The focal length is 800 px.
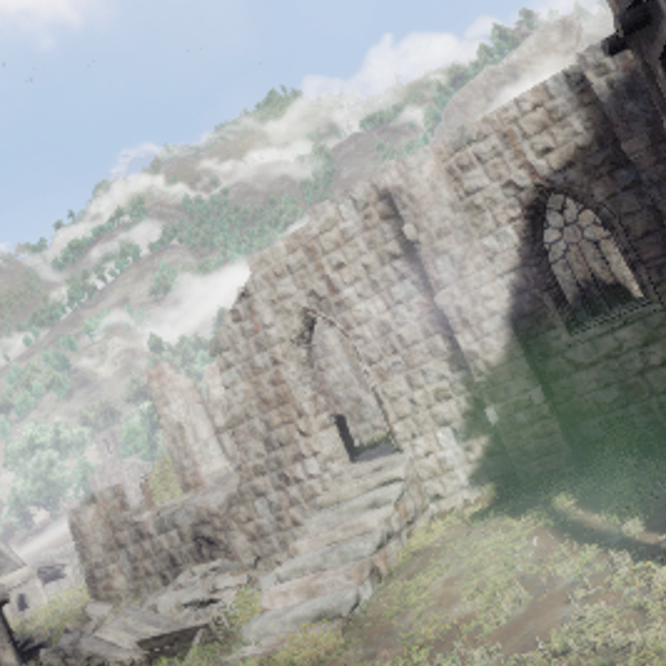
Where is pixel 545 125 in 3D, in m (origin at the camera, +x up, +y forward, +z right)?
(4.38, 16.10, 4.44)

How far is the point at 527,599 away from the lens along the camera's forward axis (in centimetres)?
1282

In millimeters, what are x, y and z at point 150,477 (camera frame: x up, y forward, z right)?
(-6243, 38162, -8272)

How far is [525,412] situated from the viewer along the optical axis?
17.0m

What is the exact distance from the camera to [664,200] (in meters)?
14.8

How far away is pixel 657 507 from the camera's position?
13.5 meters

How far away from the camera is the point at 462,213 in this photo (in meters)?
17.2

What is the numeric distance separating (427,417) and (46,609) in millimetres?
22049

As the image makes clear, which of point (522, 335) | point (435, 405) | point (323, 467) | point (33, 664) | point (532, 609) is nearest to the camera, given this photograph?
point (532, 609)

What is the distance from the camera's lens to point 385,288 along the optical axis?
18737 millimetres

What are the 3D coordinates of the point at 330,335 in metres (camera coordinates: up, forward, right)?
(0.16, 37.50, -0.08)

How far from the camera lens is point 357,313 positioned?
19.2 m

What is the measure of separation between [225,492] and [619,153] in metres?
13.2

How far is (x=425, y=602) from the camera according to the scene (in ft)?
48.2

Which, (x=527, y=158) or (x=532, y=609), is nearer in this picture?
(x=532, y=609)

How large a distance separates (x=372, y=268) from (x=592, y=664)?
11472 mm

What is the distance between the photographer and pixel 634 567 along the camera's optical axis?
11707 millimetres

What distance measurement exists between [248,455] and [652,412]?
33.6 feet

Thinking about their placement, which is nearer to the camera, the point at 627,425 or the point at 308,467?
the point at 627,425

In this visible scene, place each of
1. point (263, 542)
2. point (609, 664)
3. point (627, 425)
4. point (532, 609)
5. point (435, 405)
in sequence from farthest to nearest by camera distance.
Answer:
point (263, 542) → point (435, 405) → point (627, 425) → point (532, 609) → point (609, 664)

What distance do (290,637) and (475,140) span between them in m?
10.3

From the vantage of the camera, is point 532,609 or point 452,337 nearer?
point 532,609

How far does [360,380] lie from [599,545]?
84.6 ft
